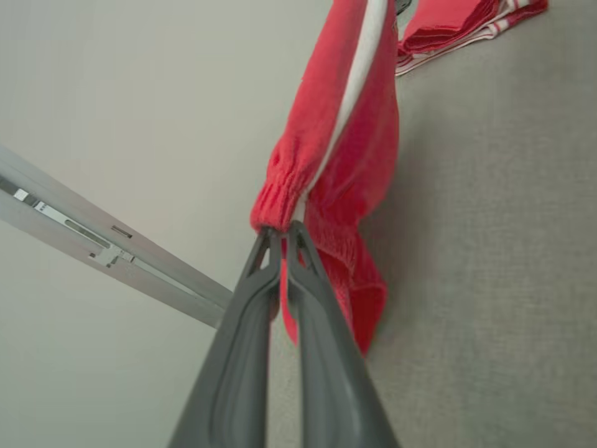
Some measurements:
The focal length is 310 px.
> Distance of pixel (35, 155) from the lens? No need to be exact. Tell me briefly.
Approximately 15 inches.
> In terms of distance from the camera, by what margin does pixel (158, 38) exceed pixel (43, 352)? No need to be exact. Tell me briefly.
Just about 5 inches.
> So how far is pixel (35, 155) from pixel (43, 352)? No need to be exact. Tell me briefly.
roughly 11 inches
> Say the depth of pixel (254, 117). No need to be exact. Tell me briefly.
The camera is 26 inches from pixel (254, 117).
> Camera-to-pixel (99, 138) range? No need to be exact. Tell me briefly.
17 inches.
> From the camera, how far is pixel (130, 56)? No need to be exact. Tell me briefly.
19 inches or so.
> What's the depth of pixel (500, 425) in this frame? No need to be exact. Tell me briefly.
It's roughly 6 inches from the lens.
